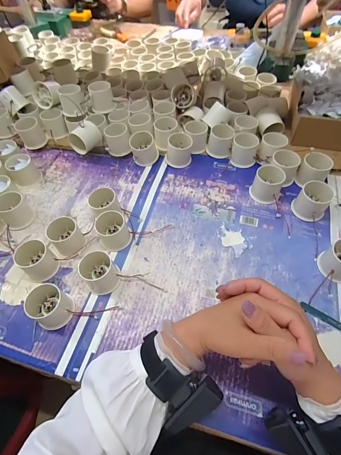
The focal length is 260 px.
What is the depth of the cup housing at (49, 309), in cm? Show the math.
Edges: (30, 291), (68, 321)
True size ≈ 7.3 cm
Size in pixels = √((68 - 30)² + (321 - 291)²) = 48 px
Depth = focal length · true size / size in pixels = 260 · 7.3 / 48 = 39.5 cm
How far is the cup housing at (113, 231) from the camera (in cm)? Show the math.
Edges: (104, 212), (121, 250)
True size ≈ 7.4 cm
Size in pixels = √((121 - 104)² + (250 - 212)²) = 42 px
Depth = focal length · true size / size in pixels = 260 · 7.4 / 42 = 45.8 cm
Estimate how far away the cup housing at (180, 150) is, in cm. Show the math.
Edges: (178, 132), (178, 168)
True size ≈ 7.9 cm
Size in pixels = 168 - 132 = 36 px
Depth = focal length · true size / size in pixels = 260 · 7.9 / 36 = 57.1 cm
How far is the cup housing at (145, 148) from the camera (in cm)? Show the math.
Edges: (139, 131), (149, 166)
True size ≈ 7.8 cm
Size in pixels = √((149 - 139)² + (166 - 131)²) = 36 px
Depth = focal length · true size / size in pixels = 260 · 7.8 / 36 = 56.3 cm
